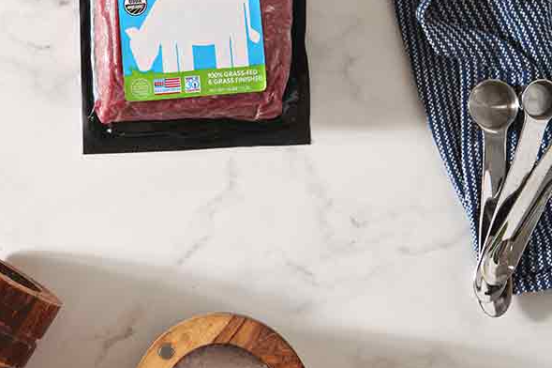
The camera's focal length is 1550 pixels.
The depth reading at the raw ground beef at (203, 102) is 106.1 cm.
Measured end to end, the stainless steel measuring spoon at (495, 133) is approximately 12.2 cm.
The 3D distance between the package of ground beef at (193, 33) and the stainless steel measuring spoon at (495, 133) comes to 21.8 cm.
